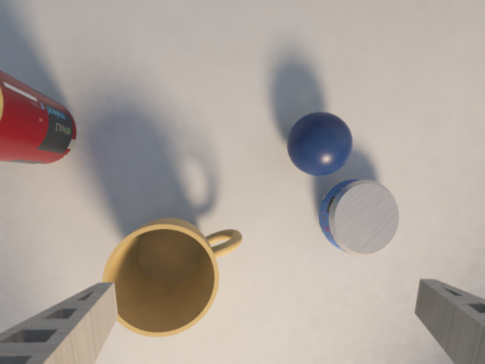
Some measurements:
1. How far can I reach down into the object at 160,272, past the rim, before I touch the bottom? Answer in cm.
8.2 cm
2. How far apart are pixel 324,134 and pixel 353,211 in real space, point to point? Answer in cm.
9.6 cm
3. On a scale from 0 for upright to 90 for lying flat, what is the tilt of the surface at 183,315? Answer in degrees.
2°
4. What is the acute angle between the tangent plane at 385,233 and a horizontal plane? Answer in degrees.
0°
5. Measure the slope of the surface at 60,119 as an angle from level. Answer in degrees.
90°
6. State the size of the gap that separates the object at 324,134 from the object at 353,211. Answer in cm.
2.2 cm
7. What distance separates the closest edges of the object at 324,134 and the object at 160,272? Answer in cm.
9.0 cm
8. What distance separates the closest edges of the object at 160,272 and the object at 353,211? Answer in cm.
10.1 cm
